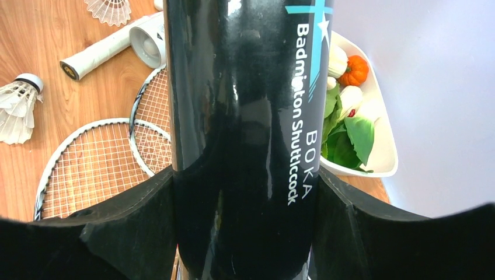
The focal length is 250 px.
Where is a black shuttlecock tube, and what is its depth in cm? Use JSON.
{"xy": [248, 46], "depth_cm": 7.4}
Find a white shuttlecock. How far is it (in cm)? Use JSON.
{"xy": [19, 93], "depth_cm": 28.1}
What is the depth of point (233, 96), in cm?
7.9
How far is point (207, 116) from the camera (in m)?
0.083
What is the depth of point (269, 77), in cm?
7.8
